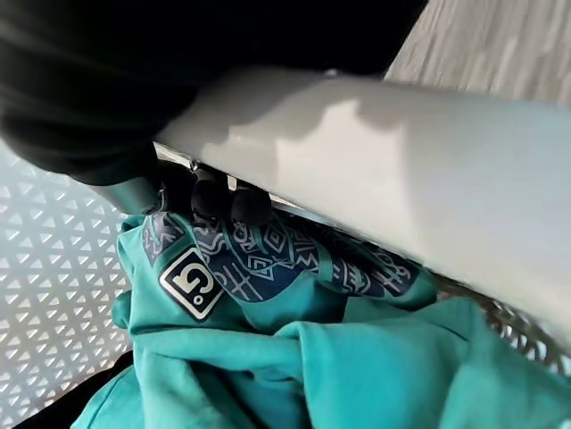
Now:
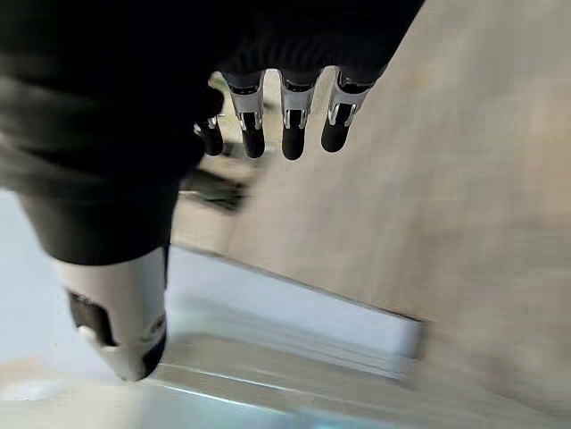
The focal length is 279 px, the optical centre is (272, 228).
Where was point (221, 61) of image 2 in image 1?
on the gripper
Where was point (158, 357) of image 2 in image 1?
on the gripper
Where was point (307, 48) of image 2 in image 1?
moved
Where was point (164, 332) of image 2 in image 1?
on the gripper
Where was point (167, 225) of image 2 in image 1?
on the gripper
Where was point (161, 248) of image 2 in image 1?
on the gripper
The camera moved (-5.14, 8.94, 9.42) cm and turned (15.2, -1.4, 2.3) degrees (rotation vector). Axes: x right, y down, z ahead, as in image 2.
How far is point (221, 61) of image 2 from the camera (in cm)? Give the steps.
Match in image 1: it moves with the camera, so can't triangulate
Depth ≈ 6.4 cm
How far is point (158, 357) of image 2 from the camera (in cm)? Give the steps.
Match in image 1: it moves with the camera, so can't triangulate
Depth ≈ 9.2 cm
